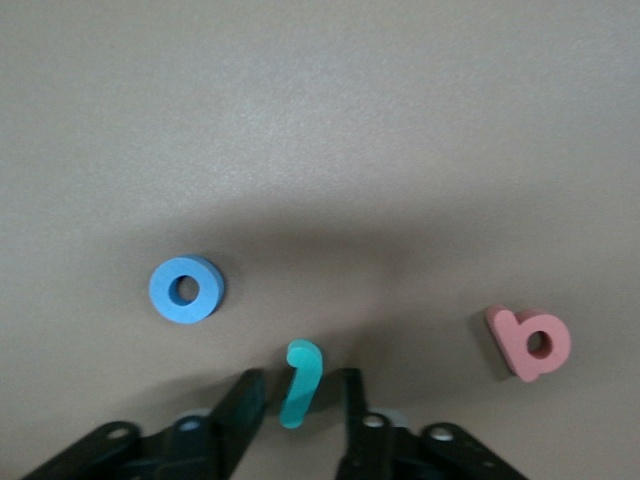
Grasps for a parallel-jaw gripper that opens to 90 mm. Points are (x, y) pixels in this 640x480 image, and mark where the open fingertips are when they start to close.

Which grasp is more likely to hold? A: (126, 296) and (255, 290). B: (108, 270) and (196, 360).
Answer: A

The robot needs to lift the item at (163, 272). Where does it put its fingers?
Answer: [[148, 238], [231, 333]]

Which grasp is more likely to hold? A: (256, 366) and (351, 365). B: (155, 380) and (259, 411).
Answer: A

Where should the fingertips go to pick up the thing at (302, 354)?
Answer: [[283, 458], [319, 302]]

